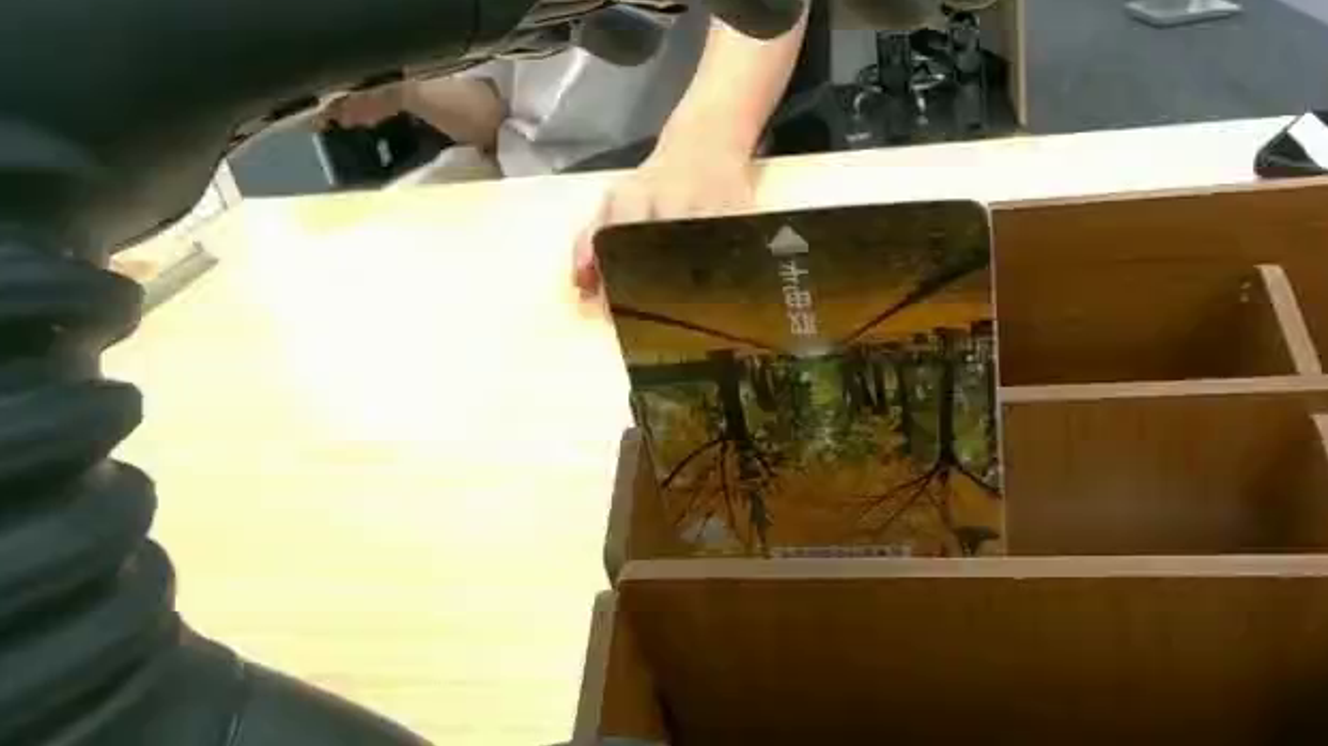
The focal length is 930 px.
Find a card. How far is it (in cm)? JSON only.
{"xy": [811, 377], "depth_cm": 12.6}
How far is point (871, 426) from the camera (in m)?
0.128
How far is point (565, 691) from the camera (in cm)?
24.2
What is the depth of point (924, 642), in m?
0.117
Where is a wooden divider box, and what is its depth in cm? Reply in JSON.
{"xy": [1324, 257], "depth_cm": 13.9}
